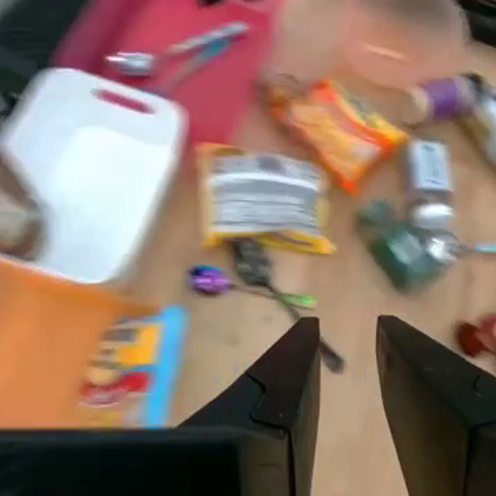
pre-approach end effector alignment for the ramen packet at 349,135 ... 4 cm right, 1 cm up
side shift to align with the chicken noodle soup packet at 263,188 ... 5 cm left
the ramen packet at 349,135 approach depth from the gripper tips ... 44 cm
remaining TCP advance to the chicken noodle soup packet at 263,188 ... 36 cm
